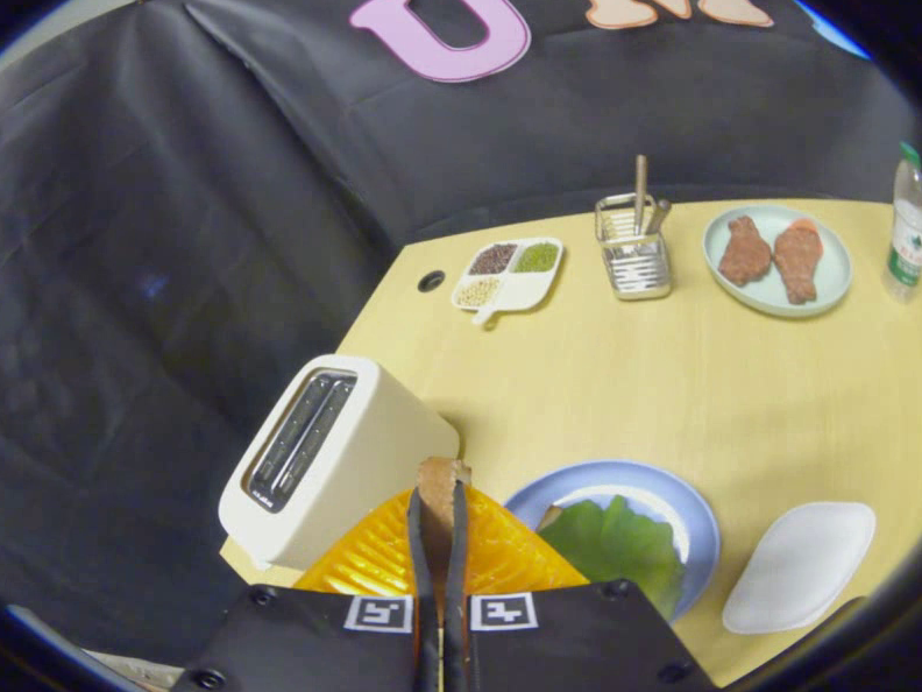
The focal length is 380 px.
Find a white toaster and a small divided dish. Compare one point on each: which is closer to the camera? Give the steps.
White toaster: pixel (342, 443), depth ≈ 27.0 cm
Small divided dish: pixel (487, 291), depth ≈ 54.9 cm
Compare the depths: 27.0 < 54.9
Closer to the camera: white toaster
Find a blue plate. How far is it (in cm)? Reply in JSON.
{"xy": [662, 498], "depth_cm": 24.8}
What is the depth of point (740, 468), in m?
0.234
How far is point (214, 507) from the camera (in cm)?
63.6
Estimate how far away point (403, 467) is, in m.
0.321
